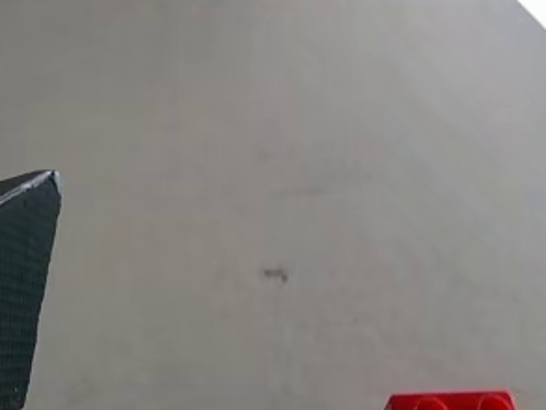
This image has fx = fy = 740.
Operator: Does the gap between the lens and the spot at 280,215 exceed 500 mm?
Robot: no
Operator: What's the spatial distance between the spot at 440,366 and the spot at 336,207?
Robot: about 62 mm
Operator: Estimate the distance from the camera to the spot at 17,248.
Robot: about 86 mm
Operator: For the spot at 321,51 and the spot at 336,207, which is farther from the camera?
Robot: the spot at 321,51
